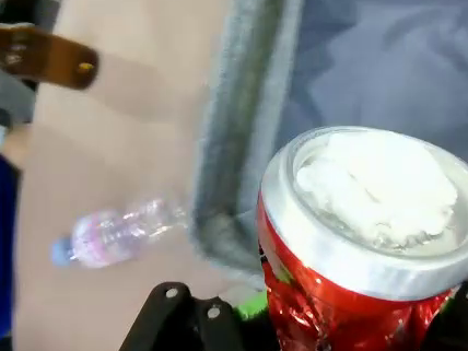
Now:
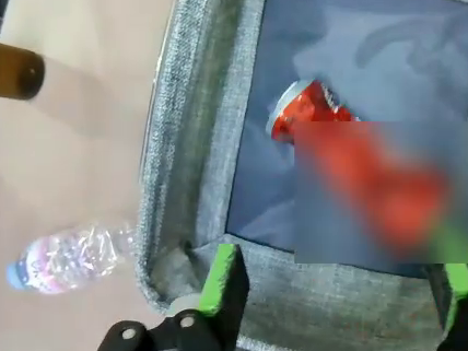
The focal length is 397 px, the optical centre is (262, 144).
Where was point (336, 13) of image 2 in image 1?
[366, 6]
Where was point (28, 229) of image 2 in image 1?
[77, 208]
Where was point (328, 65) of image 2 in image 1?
[358, 49]
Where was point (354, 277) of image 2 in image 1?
hidden
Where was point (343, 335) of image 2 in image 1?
hidden
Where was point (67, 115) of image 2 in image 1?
[121, 101]
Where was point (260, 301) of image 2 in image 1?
hidden
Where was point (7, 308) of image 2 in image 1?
[48, 288]
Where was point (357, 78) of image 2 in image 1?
[384, 60]
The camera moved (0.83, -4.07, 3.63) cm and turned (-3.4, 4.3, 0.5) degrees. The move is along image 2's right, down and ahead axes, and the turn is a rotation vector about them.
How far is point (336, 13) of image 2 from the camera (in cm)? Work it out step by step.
Match in image 1: (366, 6)
Lens distortion: too large to triangulate
Estimated depth ≈ 27.9 cm
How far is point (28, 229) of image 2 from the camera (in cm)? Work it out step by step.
Match in image 1: (77, 208)
Lens distortion: too large to triangulate
Estimated depth ≈ 37.3 cm
